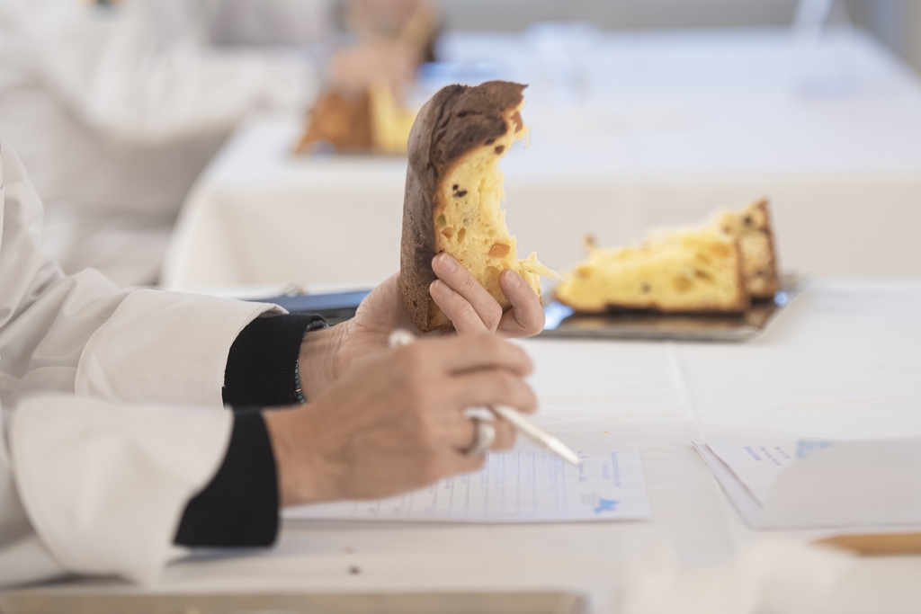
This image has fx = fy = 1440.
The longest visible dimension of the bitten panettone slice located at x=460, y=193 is 133 millimeters.
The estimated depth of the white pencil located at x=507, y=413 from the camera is 678 millimeters.
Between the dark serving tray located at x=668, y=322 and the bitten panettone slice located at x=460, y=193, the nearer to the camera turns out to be the bitten panettone slice.
